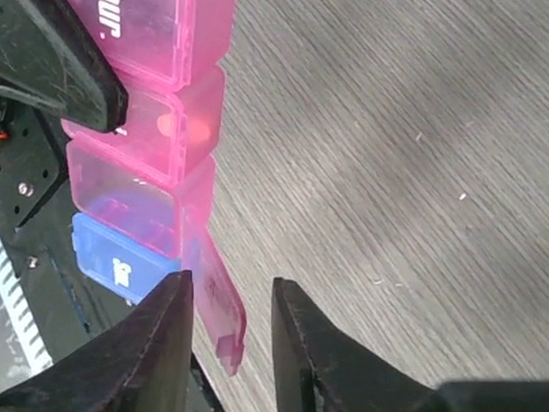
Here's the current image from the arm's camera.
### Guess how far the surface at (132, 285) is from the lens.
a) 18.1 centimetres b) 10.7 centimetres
a

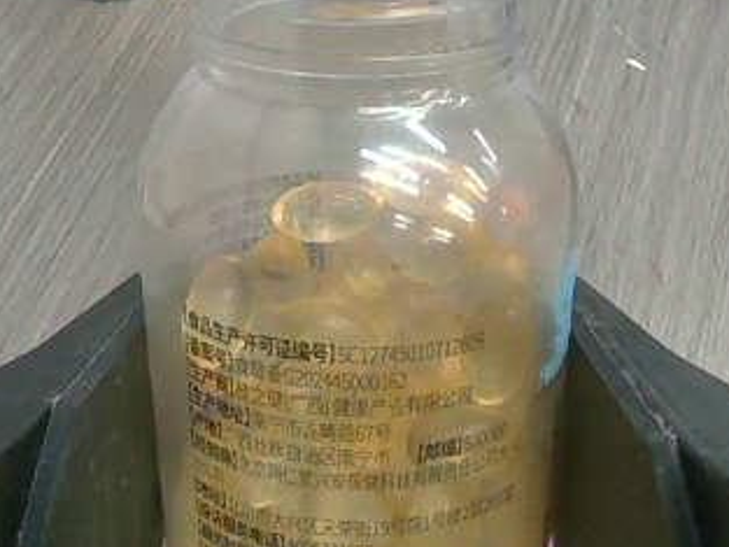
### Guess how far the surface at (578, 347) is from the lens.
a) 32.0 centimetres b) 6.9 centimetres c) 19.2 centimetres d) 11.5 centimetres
d

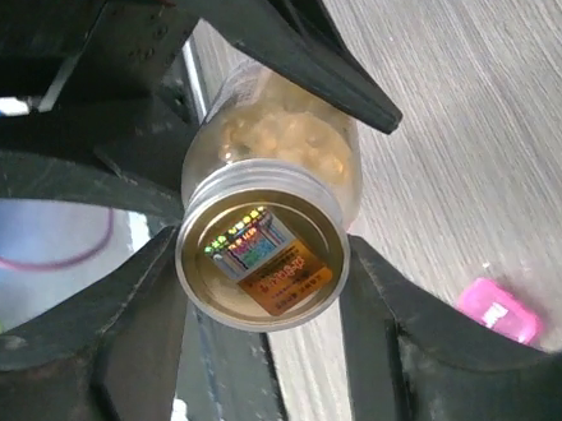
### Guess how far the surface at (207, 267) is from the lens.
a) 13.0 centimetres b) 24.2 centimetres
a

